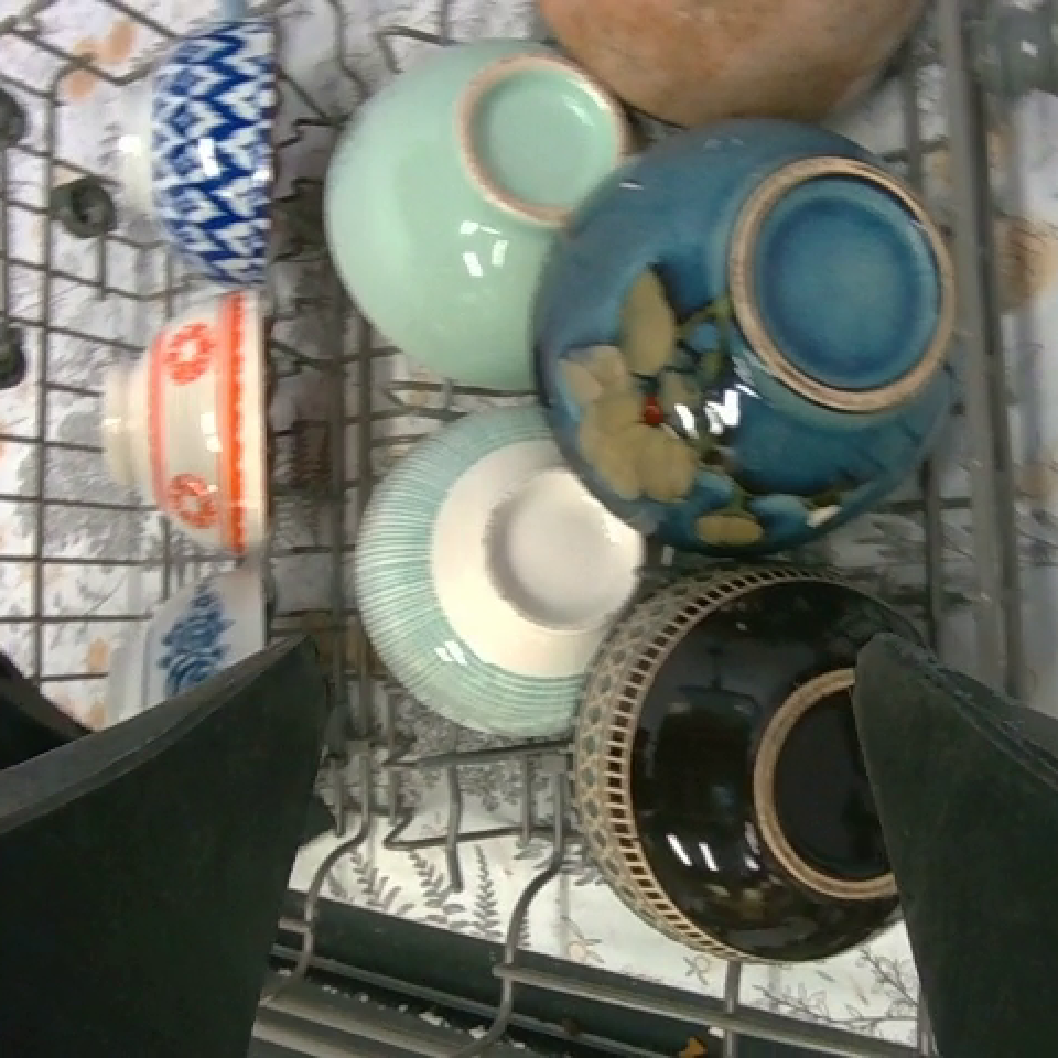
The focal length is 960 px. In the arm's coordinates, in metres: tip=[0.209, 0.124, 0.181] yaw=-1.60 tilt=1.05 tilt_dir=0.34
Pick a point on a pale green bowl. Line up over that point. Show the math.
Pale green bowl: at (483, 144)
Going straight down, the gripper lands at: (807, 637)
Error right in the picture ≈ -0.090 m
Error up in the picture ≈ 0.142 m
Picture right, in the arm's axes = (cos(yaw), sin(yaw)) = (cos(-1.60), sin(-1.60)) = (-0.029, -1.000)
Picture up, in the arm's axes = (-sin(yaw), cos(yaw)) = (1.000, -0.029)
Move = error right * picture right + error up * picture up = -0.090 * (-0.029, -1.000) + 0.142 * (1.000, -0.029) = (0.145, 0.086) m
New position = tip + move = (0.209, 0.124) + (0.145, 0.086) = (0.354, 0.210) m
Distance to move = sqrt(0.145^2 + 0.086^2) = 0.169 m
Lined up before moving (within 0.02 m)? 0.169 >= 0.02, so no
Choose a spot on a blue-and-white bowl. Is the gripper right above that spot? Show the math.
Blue-and-white bowl: at (210, 82)
Going straight down, the gripper lands at: (807, 637)
Error right in the picture ≈ -0.228 m
Error up in the picture ≈ 0.207 m
Picture right, in the arm's axes = (cos(yaw), sin(yaw)) = (cos(-1.60), sin(-1.60)) = (-0.029, -1.000)
Picture up, in the arm's axes = (-sin(yaw), cos(yaw)) = (1.000, -0.029)
Move = error right * picture right + error up * picture up = -0.228 * (-0.029, -1.000) + 0.207 * (1.000, -0.029) = (0.214, 0.222) m
New position = tip + move = (0.209, 0.124) + (0.214, 0.222) = (0.423, 0.346) m
Distance to move = sqrt(0.214^2 + 0.222^2) = 0.308 m
Lined up (within 0.02 m)? 0.308 >= 0.02, so no
